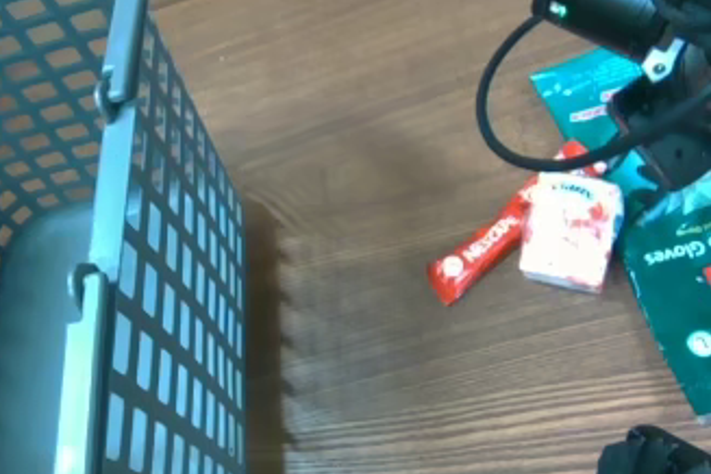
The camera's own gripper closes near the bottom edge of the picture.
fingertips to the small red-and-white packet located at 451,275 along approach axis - 36.8 cm
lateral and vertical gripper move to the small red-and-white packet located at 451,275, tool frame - 12.2 cm to the right, 19.2 cm down
